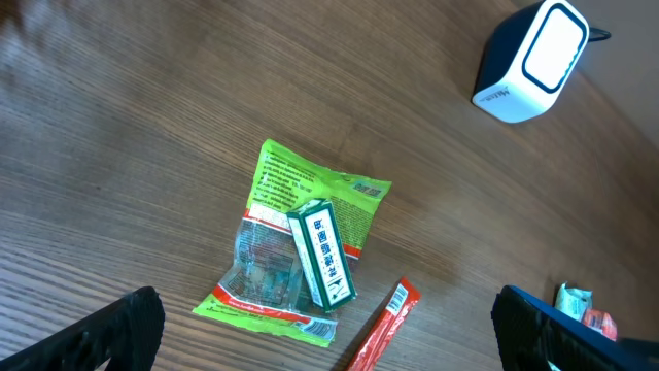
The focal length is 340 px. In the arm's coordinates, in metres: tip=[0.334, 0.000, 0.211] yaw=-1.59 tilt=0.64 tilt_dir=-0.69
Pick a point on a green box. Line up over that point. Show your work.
Green box: at (312, 220)
Spot straight below the gripper: (224, 230)
Error right in the picture ≈ 0.066 m
Error up in the picture ≈ 0.011 m
Picture right, in the arm's axes = (cos(yaw), sin(yaw)) = (cos(-1.59), sin(-1.59)) = (-0.019, -1.000)
Picture up, in the arm's axes = (-sin(yaw), cos(yaw)) = (1.000, -0.019)
Move = error right × picture right + error up × picture up = 0.066 × (-0.019, -1.000) + 0.011 × (1.000, -0.019) = (0.010, -0.066) m
Goal = tip + move = (0.334, 0.000) + (0.010, -0.066) = (0.344, -0.066) m
Distance to move = √(0.010² + (-0.066)²) = 0.067 m
Lined up to begin with (within 0.02 m)? 0.067 ≥ 0.02, so no
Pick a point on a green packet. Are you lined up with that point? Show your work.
Green packet: at (259, 299)
Spot straight below the gripper: (224, 230)
Error right in the picture ≈ 0.026 m
Error up in the picture ≈ -0.056 m
Picture right, in the arm's axes = (cos(yaw), sin(yaw)) = (cos(-1.59), sin(-1.59)) = (-0.019, -1.000)
Picture up, in the arm's axes = (-sin(yaw), cos(yaw)) = (1.000, -0.019)
Move = error right × picture right + error up × picture up = 0.026 × (-0.019, -1.000) + (-0.056) × (1.000, -0.019) = (-0.056, -0.025) m
Goal = tip + move = (0.334, 0.000) + (-0.056, -0.025) = (0.278, -0.025) m
Distance to move = √((-0.056)² + (-0.025)²) = 0.061 m
Lined up (within 0.02 m)? 0.061 ≥ 0.02, so no
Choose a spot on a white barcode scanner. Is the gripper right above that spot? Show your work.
White barcode scanner: at (539, 40)
Spot straight below the gripper: (224, 230)
Error right in the picture ≈ 0.325 m
Error up in the picture ≈ 0.208 m
Picture right, in the arm's axes = (cos(yaw), sin(yaw)) = (cos(-1.59), sin(-1.59)) = (-0.019, -1.000)
Picture up, in the arm's axes = (-sin(yaw), cos(yaw)) = (1.000, -0.019)
Move = error right × picture right + error up × picture up = 0.325 × (-0.019, -1.000) + 0.208 × (1.000, -0.019) = (0.202, -0.329) m
Goal = tip + move = (0.334, 0.000) + (0.202, -0.329) = (0.536, -0.329) m
Distance to move = √(0.202² + (-0.329)²) = 0.386 m
Lined up (within 0.02 m)? 0.386 ≥ 0.02, so no
